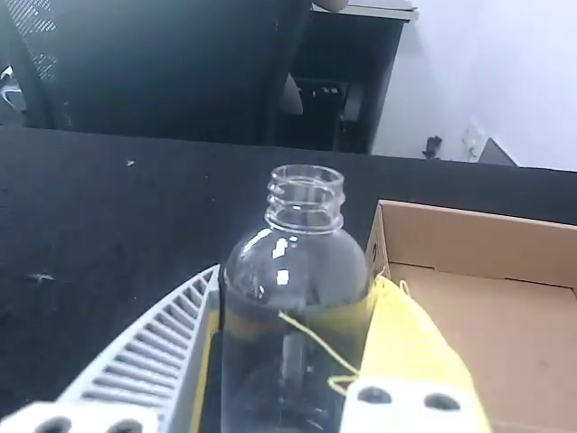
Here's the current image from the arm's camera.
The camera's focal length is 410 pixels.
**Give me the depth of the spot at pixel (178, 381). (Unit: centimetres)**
about 8.5 cm

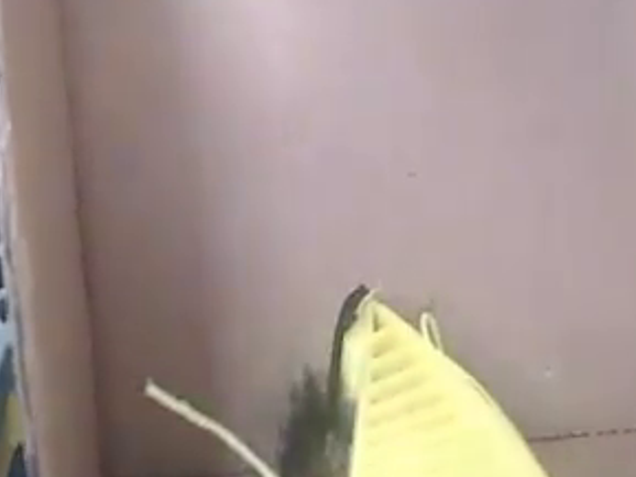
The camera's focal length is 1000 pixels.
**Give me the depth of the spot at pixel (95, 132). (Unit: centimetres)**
about 14.3 cm

